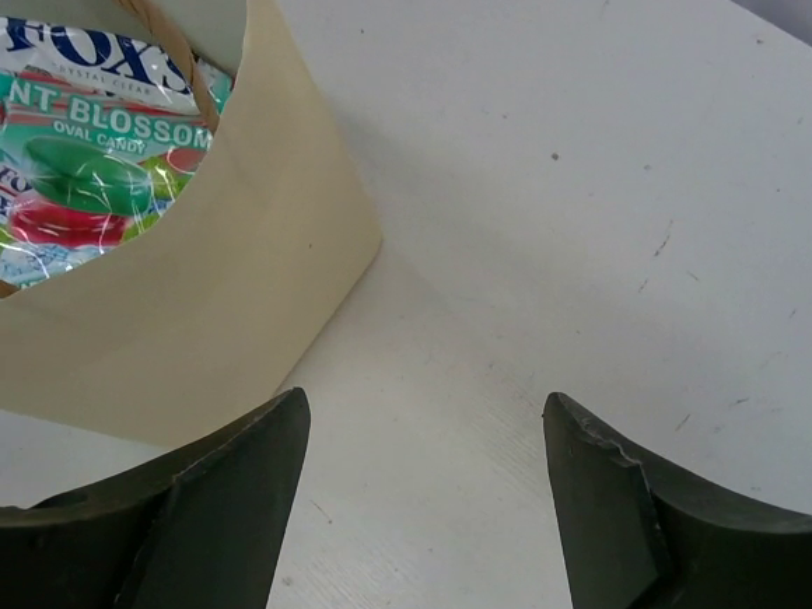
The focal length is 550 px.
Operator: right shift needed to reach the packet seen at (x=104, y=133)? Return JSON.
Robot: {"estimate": false}
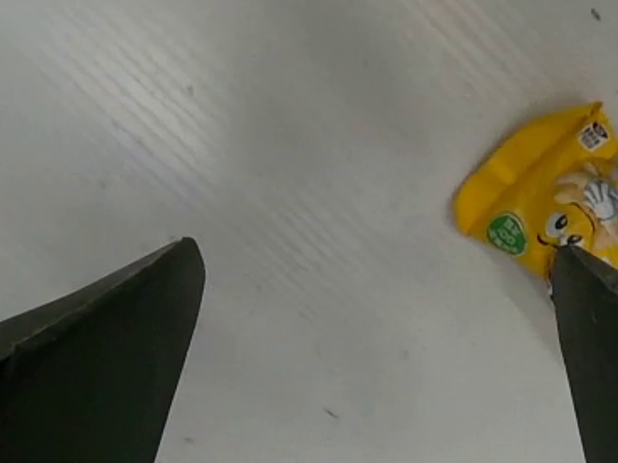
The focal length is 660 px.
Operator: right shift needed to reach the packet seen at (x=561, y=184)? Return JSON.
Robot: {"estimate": true}
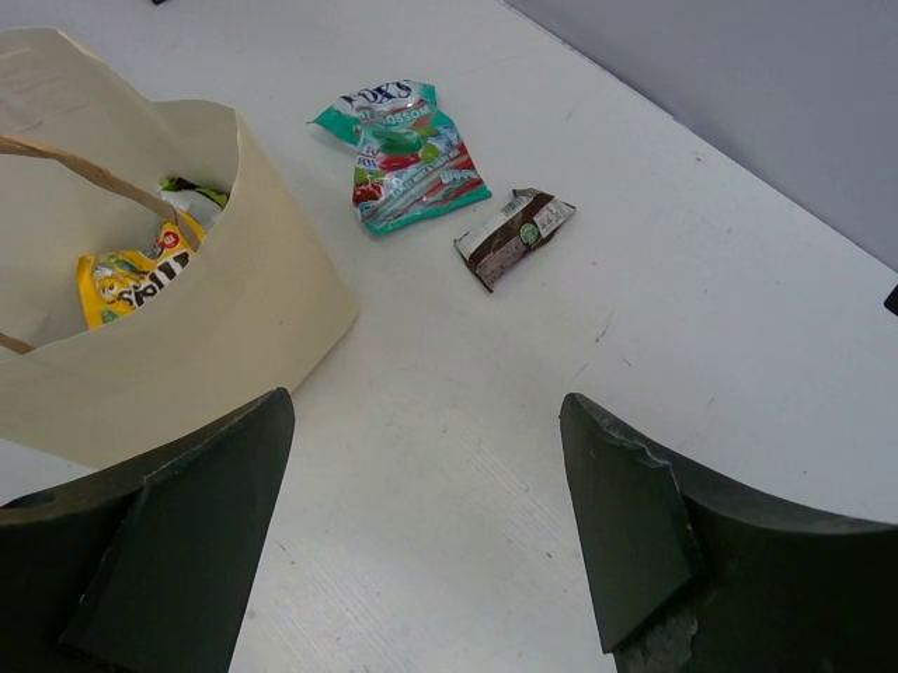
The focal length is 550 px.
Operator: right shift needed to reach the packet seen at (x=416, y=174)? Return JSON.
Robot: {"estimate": false}
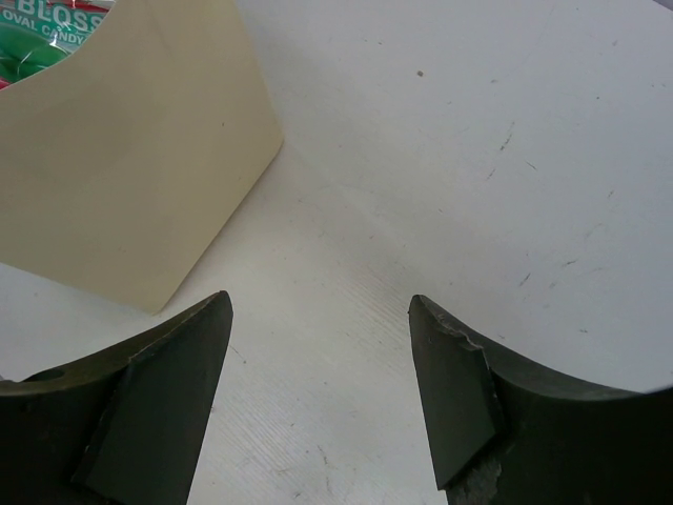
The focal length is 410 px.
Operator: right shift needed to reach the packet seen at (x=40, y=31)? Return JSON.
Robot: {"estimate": false}
